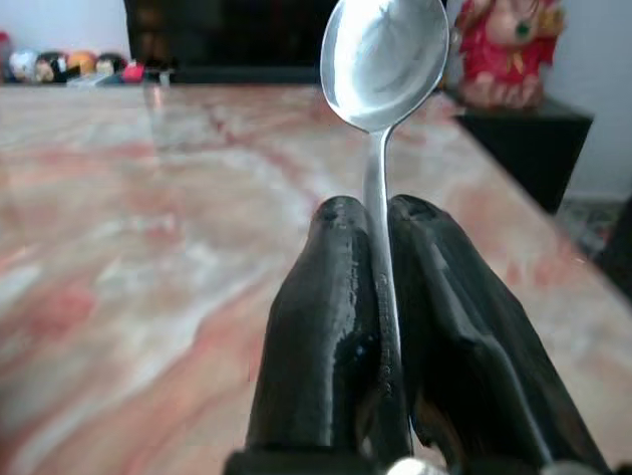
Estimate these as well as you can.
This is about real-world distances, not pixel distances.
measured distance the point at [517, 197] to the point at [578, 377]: 21.1 centimetres
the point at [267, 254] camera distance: 28.7 centimetres
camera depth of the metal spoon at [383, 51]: 12.3 centimetres
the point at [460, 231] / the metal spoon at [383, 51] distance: 7.2 centimetres
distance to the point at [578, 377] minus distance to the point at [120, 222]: -12.4 centimetres
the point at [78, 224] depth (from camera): 32.2 centimetres
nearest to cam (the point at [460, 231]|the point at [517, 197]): the point at [460, 231]
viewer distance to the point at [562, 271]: 27.6 centimetres
